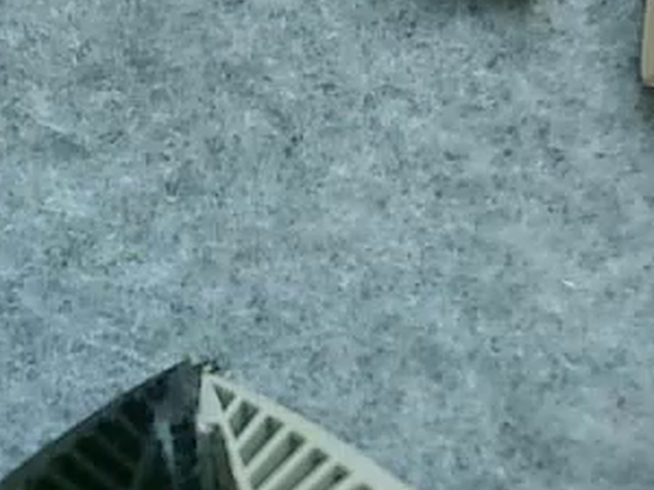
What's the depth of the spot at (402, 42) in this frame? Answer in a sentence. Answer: From the viewpoint of this photo, the spot at (402, 42) is 13.8 centimeters away.
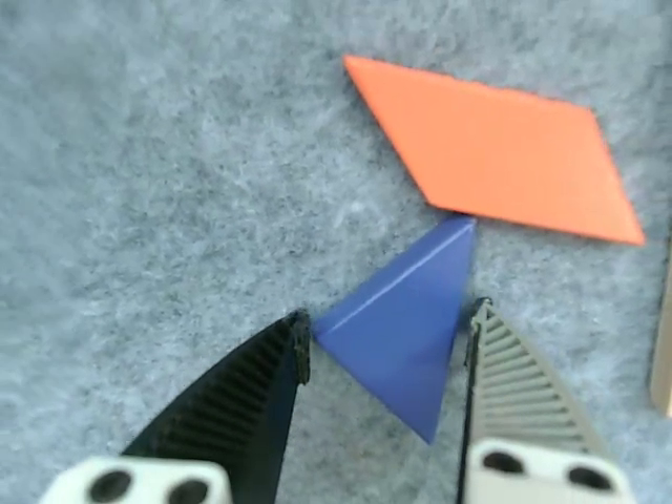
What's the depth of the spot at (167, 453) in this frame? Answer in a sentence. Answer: From the viewpoint of this photo, the spot at (167, 453) is 7.9 centimeters away.
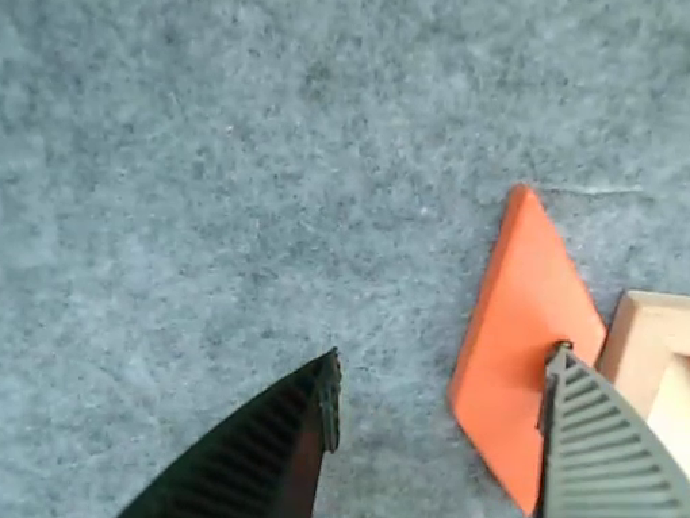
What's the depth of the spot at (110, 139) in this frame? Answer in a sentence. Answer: From the viewpoint of this photo, the spot at (110, 139) is 12.0 centimeters away.
